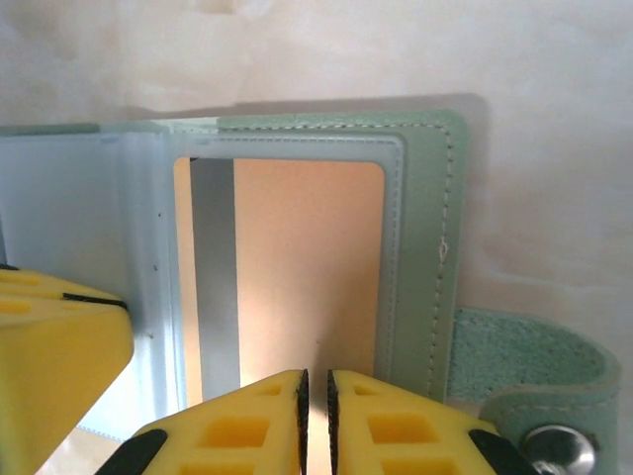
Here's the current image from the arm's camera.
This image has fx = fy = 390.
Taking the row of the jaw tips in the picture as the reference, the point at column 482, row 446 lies below it.
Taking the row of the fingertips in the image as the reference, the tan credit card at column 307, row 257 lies above it.
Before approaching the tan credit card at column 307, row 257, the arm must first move 0 cm left and 3 cm up.
